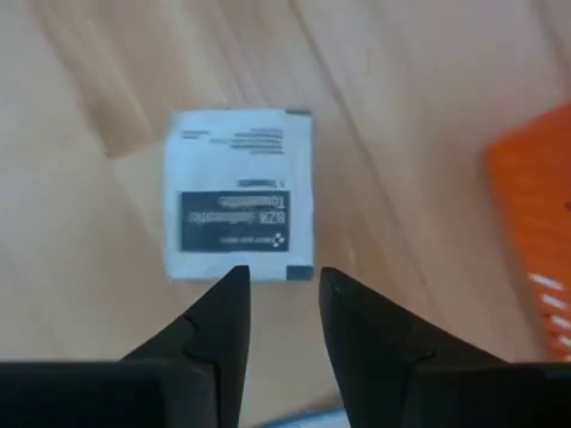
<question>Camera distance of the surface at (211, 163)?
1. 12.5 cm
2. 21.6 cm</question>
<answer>1.</answer>
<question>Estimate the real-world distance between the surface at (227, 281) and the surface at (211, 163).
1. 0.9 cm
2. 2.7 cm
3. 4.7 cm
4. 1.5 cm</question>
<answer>3.</answer>
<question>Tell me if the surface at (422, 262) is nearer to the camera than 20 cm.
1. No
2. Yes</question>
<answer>2.</answer>
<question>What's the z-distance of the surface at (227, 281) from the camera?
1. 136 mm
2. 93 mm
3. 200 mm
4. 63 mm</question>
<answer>2.</answer>
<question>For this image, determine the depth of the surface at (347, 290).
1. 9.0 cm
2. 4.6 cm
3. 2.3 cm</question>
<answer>1.</answer>
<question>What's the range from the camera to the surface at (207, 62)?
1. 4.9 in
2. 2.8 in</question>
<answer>1.</answer>
